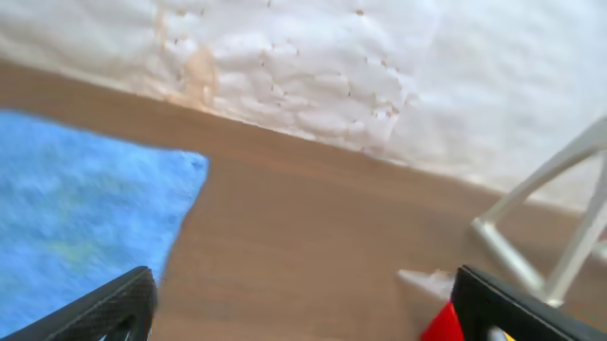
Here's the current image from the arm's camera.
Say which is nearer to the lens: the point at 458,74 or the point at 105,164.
The point at 105,164
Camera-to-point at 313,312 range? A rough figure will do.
~0.29 metres
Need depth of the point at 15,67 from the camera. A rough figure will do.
~0.51 metres
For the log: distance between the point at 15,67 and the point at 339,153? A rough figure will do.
~0.58 metres
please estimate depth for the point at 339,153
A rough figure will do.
~0.62 metres
